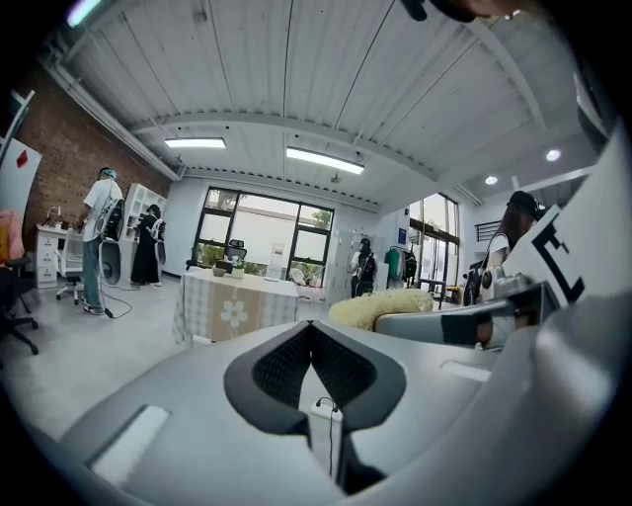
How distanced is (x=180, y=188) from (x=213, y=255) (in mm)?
2153

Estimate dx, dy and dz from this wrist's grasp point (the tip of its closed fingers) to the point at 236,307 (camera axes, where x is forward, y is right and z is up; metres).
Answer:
(0.758, -0.492, -0.316)

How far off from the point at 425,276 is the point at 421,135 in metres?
4.760

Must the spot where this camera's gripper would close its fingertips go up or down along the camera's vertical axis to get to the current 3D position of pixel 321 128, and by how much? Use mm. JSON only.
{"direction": "up", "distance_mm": 1744}

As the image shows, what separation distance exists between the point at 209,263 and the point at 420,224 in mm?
6772

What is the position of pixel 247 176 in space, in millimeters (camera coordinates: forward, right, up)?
(3359, -1616, 1873)

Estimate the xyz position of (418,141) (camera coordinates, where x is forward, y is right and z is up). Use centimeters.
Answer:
(159.0, 153.9, 157.4)

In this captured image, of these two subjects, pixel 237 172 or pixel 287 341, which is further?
pixel 237 172

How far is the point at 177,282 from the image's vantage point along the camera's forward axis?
272.9 cm

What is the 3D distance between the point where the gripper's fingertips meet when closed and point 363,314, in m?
0.042

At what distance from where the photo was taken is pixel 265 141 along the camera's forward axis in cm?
219.8

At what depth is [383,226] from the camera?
406.5 centimetres

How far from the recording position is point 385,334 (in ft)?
0.339

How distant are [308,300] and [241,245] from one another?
2020 millimetres

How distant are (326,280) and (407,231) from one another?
3.020m

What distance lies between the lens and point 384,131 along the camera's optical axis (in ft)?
5.323

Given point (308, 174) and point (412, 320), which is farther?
point (308, 174)

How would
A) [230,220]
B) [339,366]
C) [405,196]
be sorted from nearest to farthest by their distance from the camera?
1. [339,366]
2. [405,196]
3. [230,220]

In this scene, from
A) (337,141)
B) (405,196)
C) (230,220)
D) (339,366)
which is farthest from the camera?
(230,220)

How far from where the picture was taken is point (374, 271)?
2.452 meters

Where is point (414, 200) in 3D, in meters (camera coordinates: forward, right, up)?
(2.758, 2.218, 1.094)

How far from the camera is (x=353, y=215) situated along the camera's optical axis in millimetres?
3928

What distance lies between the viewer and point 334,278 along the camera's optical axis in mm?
3238

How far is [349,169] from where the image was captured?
84.25 inches

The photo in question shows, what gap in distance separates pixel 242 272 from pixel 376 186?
320.0 centimetres

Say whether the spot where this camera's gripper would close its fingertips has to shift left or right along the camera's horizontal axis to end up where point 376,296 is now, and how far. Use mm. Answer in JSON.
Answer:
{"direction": "right", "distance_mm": 54}
